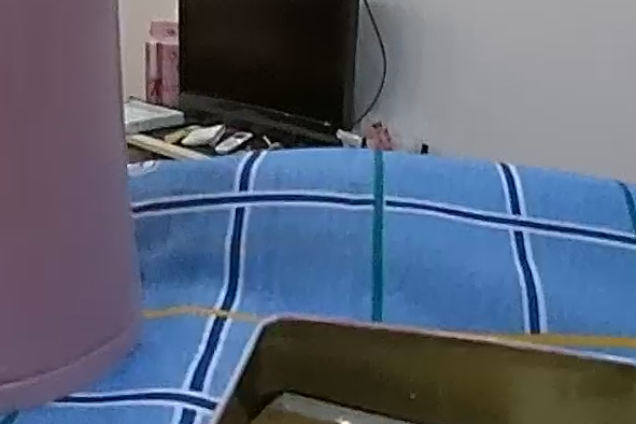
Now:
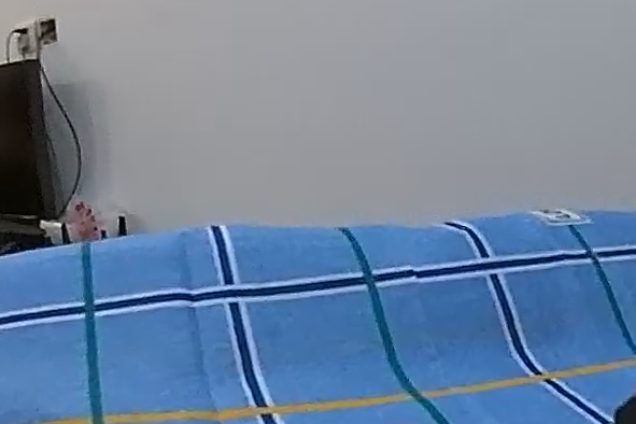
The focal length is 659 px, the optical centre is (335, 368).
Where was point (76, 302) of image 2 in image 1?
[627, 233]
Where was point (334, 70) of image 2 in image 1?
out of view
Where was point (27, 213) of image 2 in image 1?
[323, 120]
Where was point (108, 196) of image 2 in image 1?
[407, 120]
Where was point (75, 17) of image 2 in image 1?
out of view
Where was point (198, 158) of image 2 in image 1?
[508, 107]
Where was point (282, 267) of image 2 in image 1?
out of view
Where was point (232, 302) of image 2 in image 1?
out of view
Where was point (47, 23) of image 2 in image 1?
out of view
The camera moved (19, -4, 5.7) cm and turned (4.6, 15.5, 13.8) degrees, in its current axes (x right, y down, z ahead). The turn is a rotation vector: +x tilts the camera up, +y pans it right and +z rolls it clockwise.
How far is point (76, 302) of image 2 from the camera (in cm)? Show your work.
In image 1: (627, 233)
Lens distortion: too large to triangulate
Depth ≈ 33.3 cm
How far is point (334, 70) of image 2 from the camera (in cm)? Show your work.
In image 1: out of view, so can't triangulate
Depth ≈ 129.5 cm
